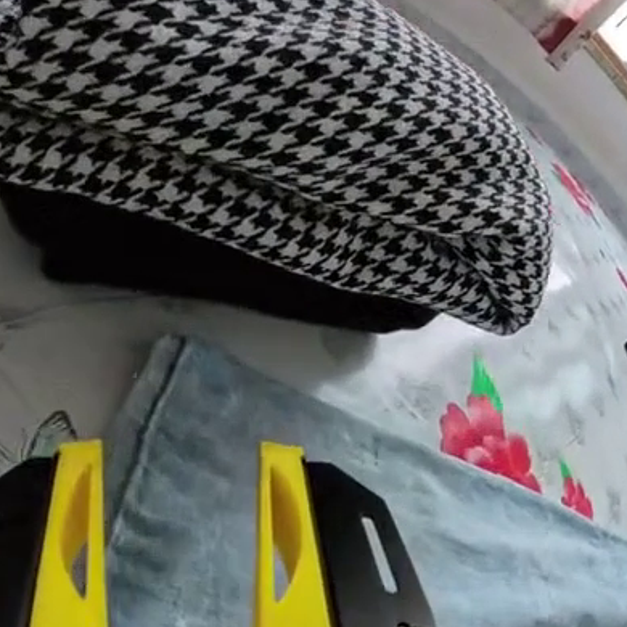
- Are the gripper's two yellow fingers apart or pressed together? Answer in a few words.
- Apart
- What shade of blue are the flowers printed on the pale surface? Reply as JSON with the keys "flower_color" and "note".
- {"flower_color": "pinkish red", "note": "The printed flowers are not blue; they are pinkish red."}
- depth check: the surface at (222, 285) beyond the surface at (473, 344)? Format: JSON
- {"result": false}
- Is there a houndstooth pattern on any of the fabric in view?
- Yes, a black and white piece of fabric has a houndstooth pattern.
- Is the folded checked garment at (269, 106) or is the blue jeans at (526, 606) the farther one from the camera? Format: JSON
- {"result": "blue jeans"}
